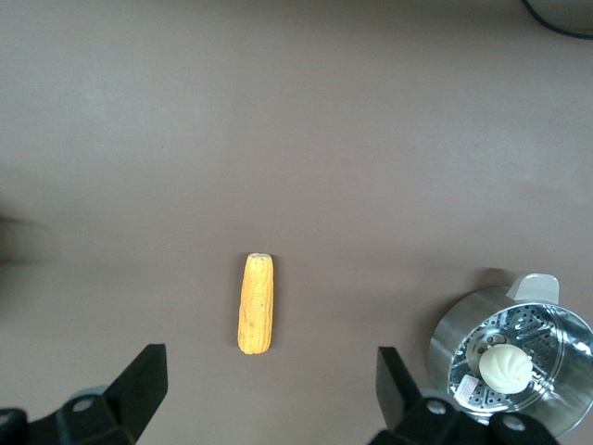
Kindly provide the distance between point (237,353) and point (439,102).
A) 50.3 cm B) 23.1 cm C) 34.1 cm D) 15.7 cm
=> A) 50.3 cm
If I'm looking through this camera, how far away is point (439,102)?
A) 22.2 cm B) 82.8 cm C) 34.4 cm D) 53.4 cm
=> D) 53.4 cm
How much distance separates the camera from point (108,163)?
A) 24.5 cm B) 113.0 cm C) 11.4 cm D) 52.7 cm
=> D) 52.7 cm
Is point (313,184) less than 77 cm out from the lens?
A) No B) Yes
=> B) Yes
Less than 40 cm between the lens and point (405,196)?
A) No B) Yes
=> A) No
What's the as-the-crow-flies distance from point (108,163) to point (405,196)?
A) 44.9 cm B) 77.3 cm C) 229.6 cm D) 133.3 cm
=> A) 44.9 cm
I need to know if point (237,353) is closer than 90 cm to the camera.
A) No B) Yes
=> B) Yes
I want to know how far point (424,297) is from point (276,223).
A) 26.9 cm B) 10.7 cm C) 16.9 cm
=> A) 26.9 cm
